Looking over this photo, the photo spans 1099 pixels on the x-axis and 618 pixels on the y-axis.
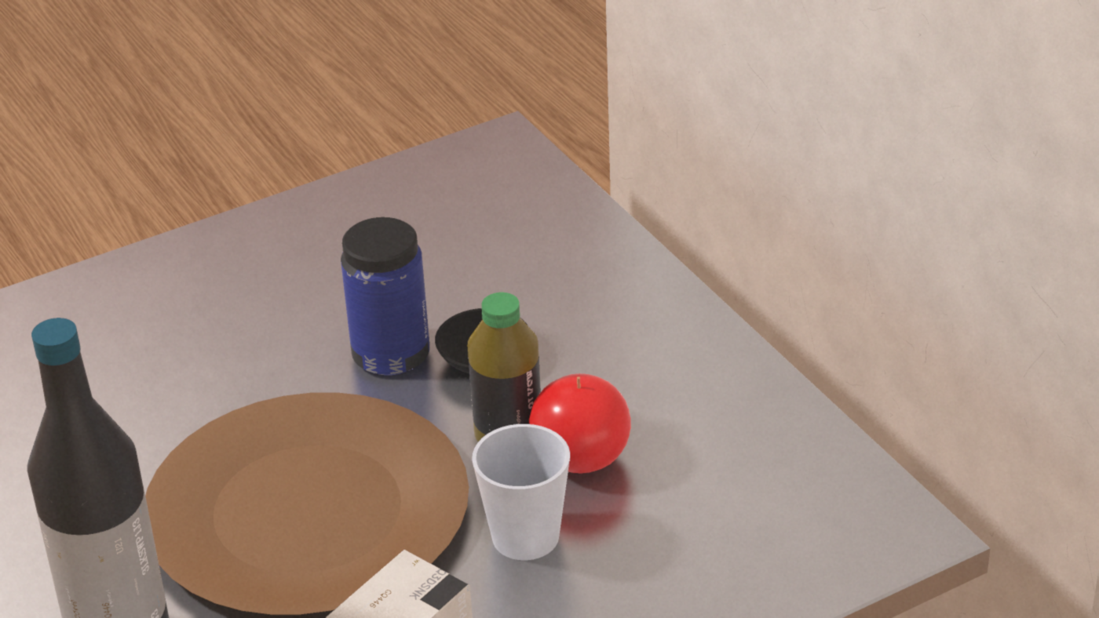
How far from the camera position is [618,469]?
1.840 m

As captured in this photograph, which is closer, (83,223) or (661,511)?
(661,511)

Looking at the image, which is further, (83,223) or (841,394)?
(83,223)

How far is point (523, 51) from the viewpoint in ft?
13.177

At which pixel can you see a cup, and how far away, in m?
(523, 488), 1.701 m

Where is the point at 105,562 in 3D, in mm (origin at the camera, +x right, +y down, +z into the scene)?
(-313, 179, 1601)

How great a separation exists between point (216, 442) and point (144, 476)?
64 millimetres

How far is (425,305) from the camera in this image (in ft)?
6.337

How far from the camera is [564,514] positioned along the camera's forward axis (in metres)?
1.800

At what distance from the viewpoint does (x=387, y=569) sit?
5.438ft

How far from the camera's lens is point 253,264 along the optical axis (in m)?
2.078

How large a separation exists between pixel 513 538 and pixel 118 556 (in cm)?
31.0

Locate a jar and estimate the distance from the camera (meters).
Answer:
[385,296], 1.885 meters

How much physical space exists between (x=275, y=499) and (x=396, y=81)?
7.229 ft

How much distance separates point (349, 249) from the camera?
187.9 centimetres

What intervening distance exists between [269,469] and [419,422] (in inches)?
5.05

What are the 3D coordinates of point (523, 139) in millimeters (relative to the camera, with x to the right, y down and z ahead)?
(-25, -165, 2224)

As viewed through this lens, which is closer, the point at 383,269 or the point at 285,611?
the point at 285,611

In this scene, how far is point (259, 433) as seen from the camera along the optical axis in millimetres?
1875
